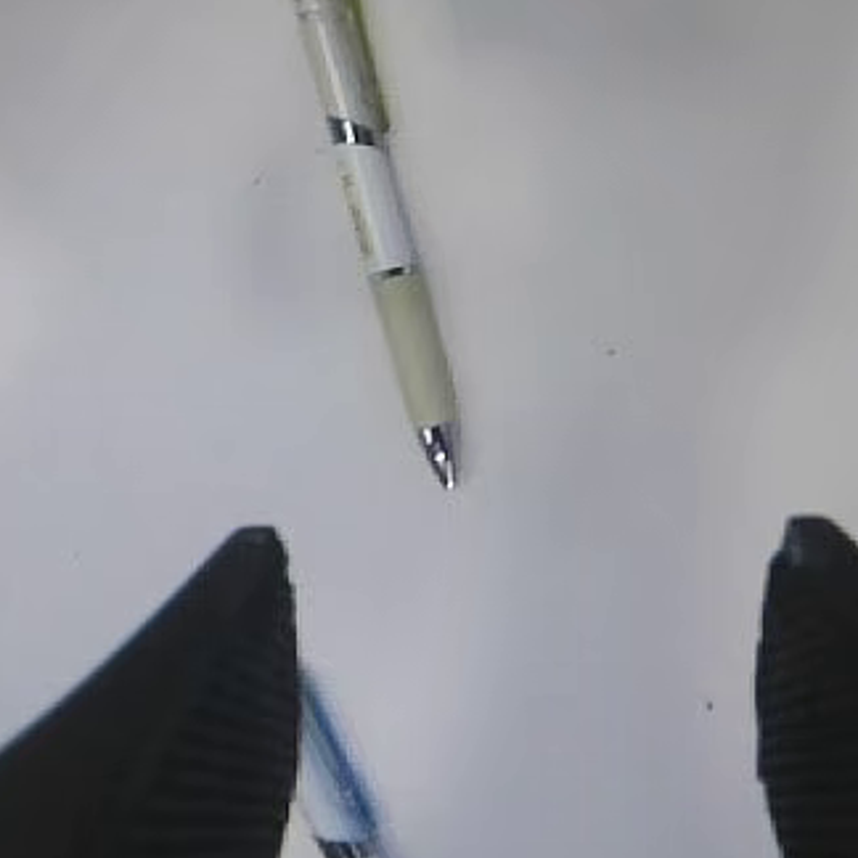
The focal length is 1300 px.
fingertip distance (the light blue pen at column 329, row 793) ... 22.2 cm
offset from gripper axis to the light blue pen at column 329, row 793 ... 4.4 cm to the left / 16.8 cm down
